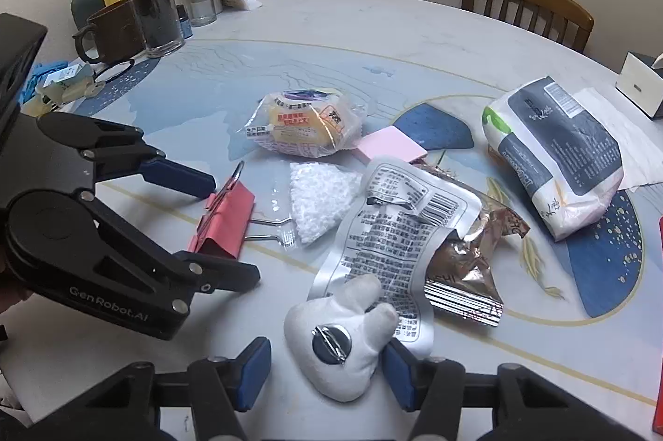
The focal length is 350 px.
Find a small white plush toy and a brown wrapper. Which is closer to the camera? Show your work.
Small white plush toy: at (345, 381), depth: about 14.8 cm
Brown wrapper: at (459, 287), depth: about 17.0 cm
Comparison: 14.8 < 17.0
Closer to the camera: small white plush toy
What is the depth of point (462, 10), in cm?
47.2
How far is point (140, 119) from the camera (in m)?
0.314
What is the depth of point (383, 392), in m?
0.167
